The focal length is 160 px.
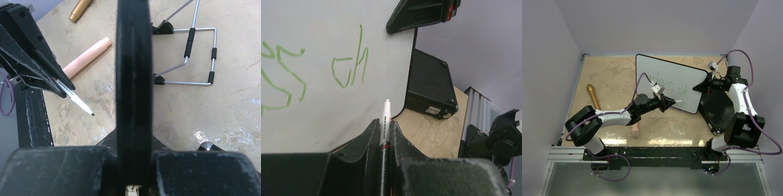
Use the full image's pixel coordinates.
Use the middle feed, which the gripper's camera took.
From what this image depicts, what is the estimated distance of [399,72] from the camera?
10.23 inches

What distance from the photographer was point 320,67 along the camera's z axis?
17.0 centimetres

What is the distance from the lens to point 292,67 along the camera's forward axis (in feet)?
0.499

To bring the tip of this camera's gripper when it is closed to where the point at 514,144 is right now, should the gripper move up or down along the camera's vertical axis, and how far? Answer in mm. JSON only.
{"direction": "down", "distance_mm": 60}

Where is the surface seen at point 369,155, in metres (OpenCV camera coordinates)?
(-0.011, 0.026, 0.072)

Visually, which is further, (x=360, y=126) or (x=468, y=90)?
(x=468, y=90)

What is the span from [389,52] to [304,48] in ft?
0.358

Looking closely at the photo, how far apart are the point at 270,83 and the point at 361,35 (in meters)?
0.104

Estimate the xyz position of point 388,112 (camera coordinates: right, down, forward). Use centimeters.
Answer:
(-0.5, 1.3, 15.5)

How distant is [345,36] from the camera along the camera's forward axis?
0.559ft

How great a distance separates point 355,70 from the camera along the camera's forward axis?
7.93 inches

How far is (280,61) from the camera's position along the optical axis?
143 mm

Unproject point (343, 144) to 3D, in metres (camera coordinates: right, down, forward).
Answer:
(-0.083, 0.073, 0.258)

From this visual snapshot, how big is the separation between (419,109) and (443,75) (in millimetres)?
144

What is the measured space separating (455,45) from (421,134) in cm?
34.9

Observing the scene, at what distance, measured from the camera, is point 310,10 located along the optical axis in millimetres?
138

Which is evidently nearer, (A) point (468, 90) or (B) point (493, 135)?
(B) point (493, 135)

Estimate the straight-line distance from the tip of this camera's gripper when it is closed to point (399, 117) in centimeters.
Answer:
24.6

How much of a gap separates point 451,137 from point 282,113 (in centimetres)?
38.5

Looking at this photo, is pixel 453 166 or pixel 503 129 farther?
pixel 503 129

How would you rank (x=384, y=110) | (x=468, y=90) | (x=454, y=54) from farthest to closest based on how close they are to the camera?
1. (x=468, y=90)
2. (x=454, y=54)
3. (x=384, y=110)

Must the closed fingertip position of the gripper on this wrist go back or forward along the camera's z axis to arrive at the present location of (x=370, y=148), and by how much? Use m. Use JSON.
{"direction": "back", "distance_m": 0.066}

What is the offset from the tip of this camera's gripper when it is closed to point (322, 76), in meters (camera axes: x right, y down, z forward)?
(-0.072, -0.050, 0.028)

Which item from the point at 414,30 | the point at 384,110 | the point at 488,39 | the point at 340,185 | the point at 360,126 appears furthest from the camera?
the point at 488,39

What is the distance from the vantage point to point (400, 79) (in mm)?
270

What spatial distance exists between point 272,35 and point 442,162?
0.528ft

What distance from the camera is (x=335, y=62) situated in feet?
0.585
